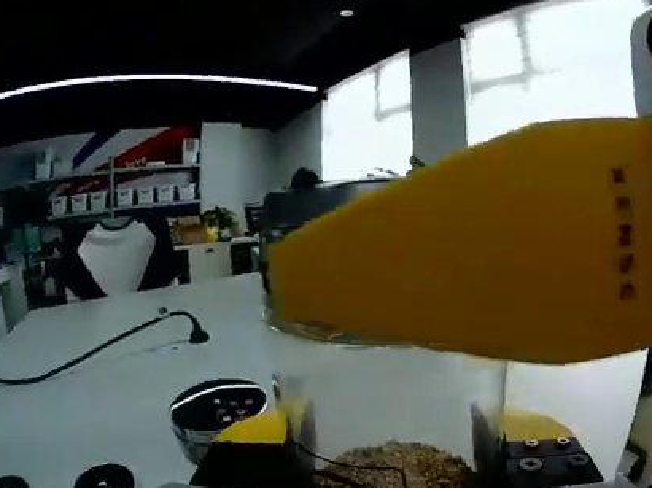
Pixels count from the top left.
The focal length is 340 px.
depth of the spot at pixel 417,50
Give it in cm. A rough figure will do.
about 277 cm
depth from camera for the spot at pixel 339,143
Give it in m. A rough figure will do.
about 4.04 m
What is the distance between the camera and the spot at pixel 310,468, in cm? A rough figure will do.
about 8 cm
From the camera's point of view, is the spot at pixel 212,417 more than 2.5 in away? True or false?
true
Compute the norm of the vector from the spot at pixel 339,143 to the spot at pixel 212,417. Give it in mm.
about 4127 mm
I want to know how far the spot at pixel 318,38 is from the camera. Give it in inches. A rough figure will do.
about 121 in
